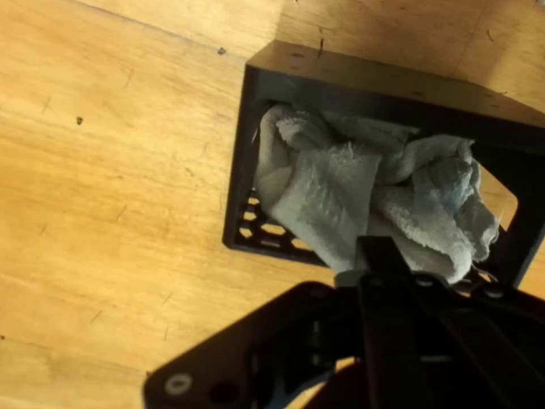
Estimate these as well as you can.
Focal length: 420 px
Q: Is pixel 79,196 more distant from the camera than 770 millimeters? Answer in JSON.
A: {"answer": false}
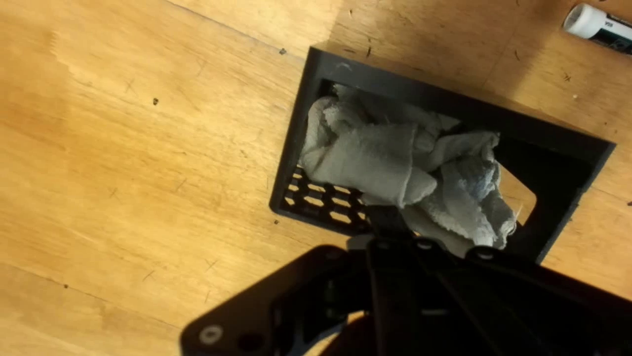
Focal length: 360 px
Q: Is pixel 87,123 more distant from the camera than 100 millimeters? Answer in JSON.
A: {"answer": true}
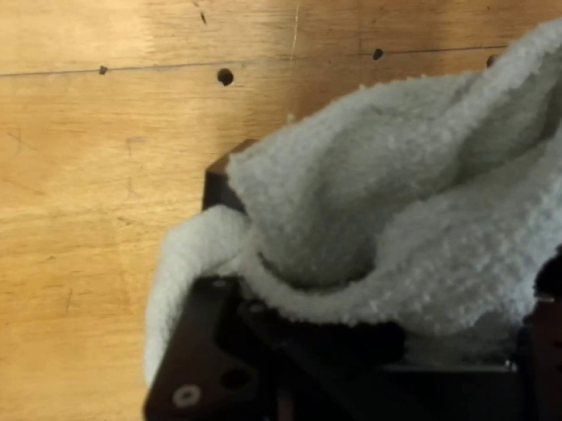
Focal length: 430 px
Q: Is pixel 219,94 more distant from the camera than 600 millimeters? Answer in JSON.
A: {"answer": false}
